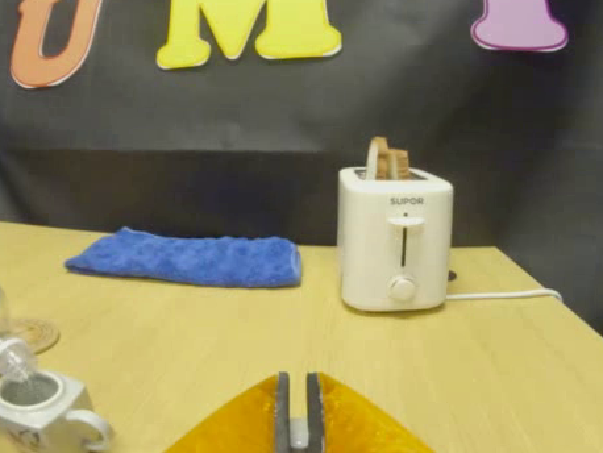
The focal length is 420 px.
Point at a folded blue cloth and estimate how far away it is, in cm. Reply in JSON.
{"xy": [184, 258], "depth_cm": 58.4}
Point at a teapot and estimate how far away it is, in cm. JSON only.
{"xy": [37, 411], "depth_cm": 16.3}
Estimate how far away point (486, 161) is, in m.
0.600
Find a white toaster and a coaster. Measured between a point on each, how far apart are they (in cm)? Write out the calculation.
White toaster: pixel (396, 240), depth: about 43.1 cm
Coaster: pixel (34, 332), depth: about 34.7 cm
Difference in the image plane: about 39.3 cm
Depth difference = 43.1 - 34.7 = 8.4 cm
Distance = sqrt(difference in the image plane^2 + depth difference^2) = sqrt(39.3^2 + 8.4^2) = 40.2 cm
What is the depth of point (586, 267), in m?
0.553
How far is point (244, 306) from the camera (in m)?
0.475
